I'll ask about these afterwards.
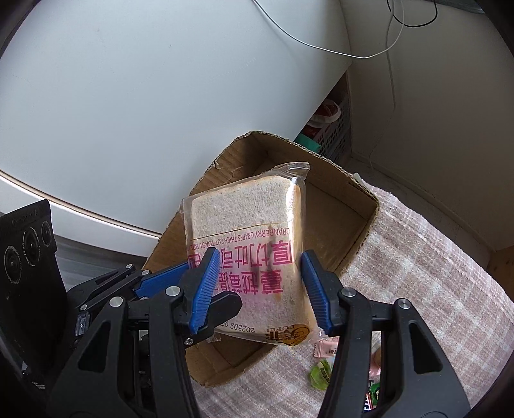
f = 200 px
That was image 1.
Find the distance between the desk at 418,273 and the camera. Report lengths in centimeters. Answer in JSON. {"estimate_cm": 14.5}
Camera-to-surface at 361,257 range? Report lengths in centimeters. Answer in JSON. {"estimate_cm": 18.0}
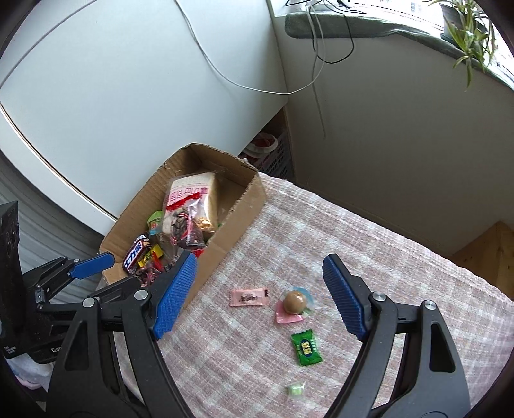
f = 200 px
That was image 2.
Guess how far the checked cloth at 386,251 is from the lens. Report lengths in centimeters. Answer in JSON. {"estimate_cm": 20.8}
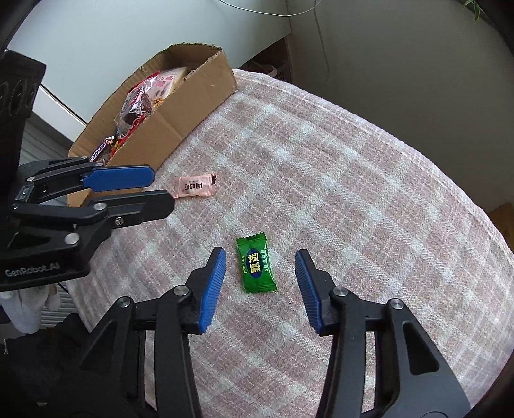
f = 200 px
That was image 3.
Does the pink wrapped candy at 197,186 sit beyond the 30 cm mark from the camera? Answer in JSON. {"estimate": false}
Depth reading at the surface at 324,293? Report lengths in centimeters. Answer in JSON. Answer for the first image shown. {"estimate_cm": 7.5}
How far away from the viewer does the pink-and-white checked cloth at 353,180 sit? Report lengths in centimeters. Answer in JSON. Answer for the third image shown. {"estimate_cm": 15.4}
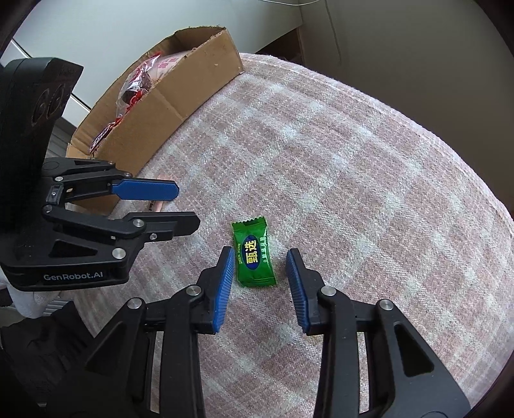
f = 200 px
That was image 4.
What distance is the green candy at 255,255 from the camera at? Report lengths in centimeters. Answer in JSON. {"estimate_cm": 12.5}
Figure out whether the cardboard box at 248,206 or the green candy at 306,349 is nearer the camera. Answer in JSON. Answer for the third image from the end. {"estimate": "green candy"}
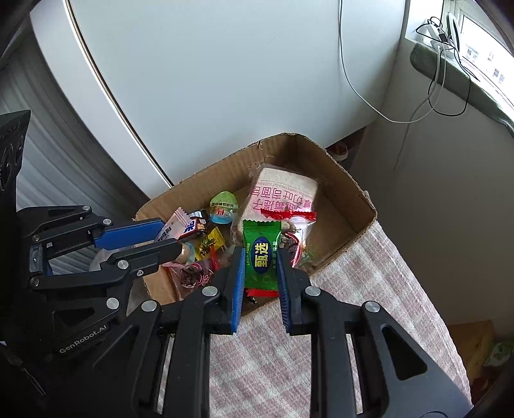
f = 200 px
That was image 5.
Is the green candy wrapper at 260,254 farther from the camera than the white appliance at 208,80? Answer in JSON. {"estimate": false}
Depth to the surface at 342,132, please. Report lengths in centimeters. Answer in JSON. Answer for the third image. {"estimate_cm": 17.0}
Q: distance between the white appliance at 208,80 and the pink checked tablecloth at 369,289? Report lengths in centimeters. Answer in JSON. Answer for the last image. {"estimate_cm": 32.7}
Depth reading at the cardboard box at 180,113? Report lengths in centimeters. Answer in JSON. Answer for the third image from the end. {"estimate_cm": 18.1}
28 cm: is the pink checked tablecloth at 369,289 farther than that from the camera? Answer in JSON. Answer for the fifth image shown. {"estimate": false}
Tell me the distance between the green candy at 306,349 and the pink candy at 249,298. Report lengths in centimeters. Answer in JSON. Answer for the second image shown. {"estimate_cm": 9.4}
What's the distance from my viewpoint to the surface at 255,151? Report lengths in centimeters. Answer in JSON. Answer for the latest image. {"estimate_cm": 26.4}
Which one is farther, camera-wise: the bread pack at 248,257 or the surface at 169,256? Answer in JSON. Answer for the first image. {"estimate": "surface at 169,256"}
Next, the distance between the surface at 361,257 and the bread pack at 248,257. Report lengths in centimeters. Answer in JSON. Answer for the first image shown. {"estimate_cm": 13.5}
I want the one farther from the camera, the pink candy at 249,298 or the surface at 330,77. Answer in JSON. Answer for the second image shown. {"estimate": "surface at 330,77"}
